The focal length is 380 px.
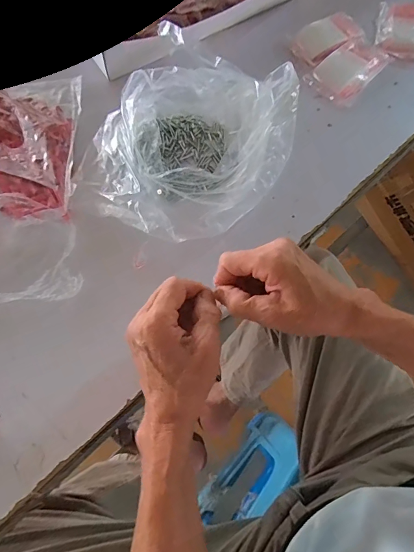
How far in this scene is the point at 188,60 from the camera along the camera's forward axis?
495 mm

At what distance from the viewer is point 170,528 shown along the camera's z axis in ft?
0.93

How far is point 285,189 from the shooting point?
1.542 ft

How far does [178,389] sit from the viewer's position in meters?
0.30

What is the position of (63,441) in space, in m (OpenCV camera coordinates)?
(-0.139, 0.160, 0.367)

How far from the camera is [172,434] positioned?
0.30 meters

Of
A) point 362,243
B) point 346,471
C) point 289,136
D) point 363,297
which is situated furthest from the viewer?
point 362,243

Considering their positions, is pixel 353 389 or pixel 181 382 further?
pixel 353 389

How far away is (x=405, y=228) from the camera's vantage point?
1026mm

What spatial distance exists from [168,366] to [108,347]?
0.436 feet

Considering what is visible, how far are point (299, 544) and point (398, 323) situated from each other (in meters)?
0.23

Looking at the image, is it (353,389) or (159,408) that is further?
(353,389)

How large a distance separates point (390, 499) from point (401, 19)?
0.64 m

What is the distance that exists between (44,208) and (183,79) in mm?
227

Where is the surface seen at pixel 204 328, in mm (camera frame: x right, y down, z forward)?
(-2, 44, 312)

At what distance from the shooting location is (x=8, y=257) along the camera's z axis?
439 mm

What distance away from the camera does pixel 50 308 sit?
16.00 inches

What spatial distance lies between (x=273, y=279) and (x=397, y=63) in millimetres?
445

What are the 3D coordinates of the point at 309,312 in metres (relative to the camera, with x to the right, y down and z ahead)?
(0.083, 0.029, 0.304)

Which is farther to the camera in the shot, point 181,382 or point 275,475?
point 275,475

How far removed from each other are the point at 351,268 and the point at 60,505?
108.5 centimetres

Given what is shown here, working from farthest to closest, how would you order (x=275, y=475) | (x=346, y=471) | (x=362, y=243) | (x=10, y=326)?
(x=362, y=243), (x=275, y=475), (x=346, y=471), (x=10, y=326)

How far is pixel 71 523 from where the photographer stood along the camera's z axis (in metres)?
0.51
